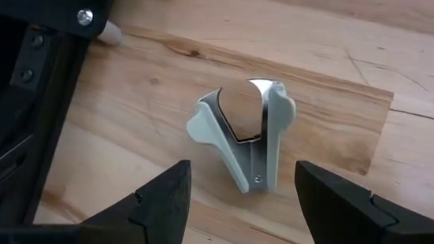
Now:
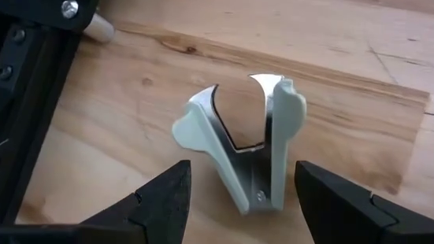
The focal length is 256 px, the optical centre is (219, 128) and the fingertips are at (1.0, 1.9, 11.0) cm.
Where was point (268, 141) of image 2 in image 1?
[264, 134]
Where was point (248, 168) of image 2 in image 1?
[248, 156]
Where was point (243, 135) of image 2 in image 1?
[241, 129]
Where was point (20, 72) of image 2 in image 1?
[40, 75]
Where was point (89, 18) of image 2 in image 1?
[102, 26]
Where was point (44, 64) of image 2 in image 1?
[60, 67]
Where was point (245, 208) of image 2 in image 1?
[245, 189]
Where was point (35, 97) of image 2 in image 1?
[53, 96]
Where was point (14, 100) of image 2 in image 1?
[36, 100]
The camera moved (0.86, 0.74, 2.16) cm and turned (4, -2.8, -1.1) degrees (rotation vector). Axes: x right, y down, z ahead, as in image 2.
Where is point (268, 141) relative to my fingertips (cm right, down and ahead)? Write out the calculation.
Match in image 1: (264, 134)
Lens distortion: small
Corrected for the turn = (264, 134) rotated by (-4, 2.8, 1.1) degrees = (277, 153)
Disparity in y = 153 - 141 = 12 px
Pixels from centre = 153 - 128 = 25 px
Depth = (focal length * move down - pixels from centre * move ahead) / disparity = (256 * 0.74 - 25 * 2.16) / 12 = (189.44 - 54) / 12 = 135.44 / 12 = 11.3 cm
Right of the camera = (x - centre x) * depth / focal length = (268 - 219) * 11.3 / 256 = 2.2 cm
Down from the camera = (y - centre y) * depth / focal length = (141 - 128) * 11.3 / 256 = 0.6 cm
Offset = (right, down, depth) - fingertips = (2.2, 0.6, 11.3) - (1.0, 1.9, 11.0) = (1.2, -1.3, 0.3) cm
Between the fingers? maybe
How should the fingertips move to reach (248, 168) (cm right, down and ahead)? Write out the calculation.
Match in image 1: (248, 156)
Lens distortion: small
Corrected for the turn = (248, 156) rotated by (-4, 2.8, 1.1) degrees = (260, 175)
Disparity in x = 260 - 248 = 12 px
Pixels from centre = 260 - 219 = 41 px
Depth = (focal length * move right - pixels from centre * move ahead) / disparity = (256 * 0.86 - 41 * 2.16) / 12 = (220.16 - 88.56) / 12 = 131.6 / 12 = 11.0 cm
Right of the camera = (x - centre x) * depth / focal length = (248 - 219) * 11.0 / 256 = 1.2 cm
Down from the camera = (y - centre y) * depth / focal length = (168 - 128) * 11.0 / 256 = 1.7 cm
Offset = (right, down, depth) - fingertips = (1.2, 1.7, 11.0) - (1.0, 1.9, 11.0) = (0.2, -0.2, 0.0) cm
Between the fingers? yes
